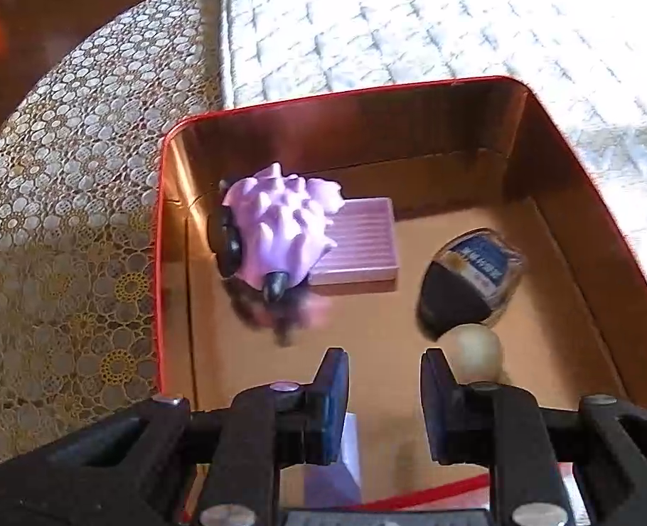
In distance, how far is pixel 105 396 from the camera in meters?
0.23

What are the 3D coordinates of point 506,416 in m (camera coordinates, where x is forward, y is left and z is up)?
(0.089, -0.032, -0.028)

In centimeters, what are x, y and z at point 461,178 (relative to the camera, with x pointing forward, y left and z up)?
(28.2, -7.5, 4.6)

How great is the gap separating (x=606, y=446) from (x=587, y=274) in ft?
0.55

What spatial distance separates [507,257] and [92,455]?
199mm

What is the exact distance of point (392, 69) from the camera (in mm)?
350

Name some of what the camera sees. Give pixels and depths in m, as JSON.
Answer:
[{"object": "blue label", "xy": [473, 276], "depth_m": 0.227}, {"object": "small cream ball", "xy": [476, 347], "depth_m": 0.203}, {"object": "red tin box", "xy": [533, 131], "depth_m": 0.245}, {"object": "spiky purple toy", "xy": [284, 230], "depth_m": 0.217}, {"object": "quilted mat", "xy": [462, 3], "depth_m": 0.400}, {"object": "pink ribbed block", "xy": [362, 244], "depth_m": 0.248}]

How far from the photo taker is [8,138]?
0.35 meters

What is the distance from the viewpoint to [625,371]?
20.4cm

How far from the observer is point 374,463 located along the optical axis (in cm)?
20.8

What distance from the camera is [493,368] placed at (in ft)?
0.67

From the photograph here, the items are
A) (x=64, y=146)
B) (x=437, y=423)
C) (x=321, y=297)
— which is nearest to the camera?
(x=437, y=423)

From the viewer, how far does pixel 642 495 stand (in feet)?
0.19

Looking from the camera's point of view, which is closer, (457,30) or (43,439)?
(43,439)

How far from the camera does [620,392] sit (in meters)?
0.21

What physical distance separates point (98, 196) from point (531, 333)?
0.839 feet

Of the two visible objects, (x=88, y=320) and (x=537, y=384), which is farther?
(x=88, y=320)

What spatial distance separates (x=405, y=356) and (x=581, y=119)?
0.689 feet
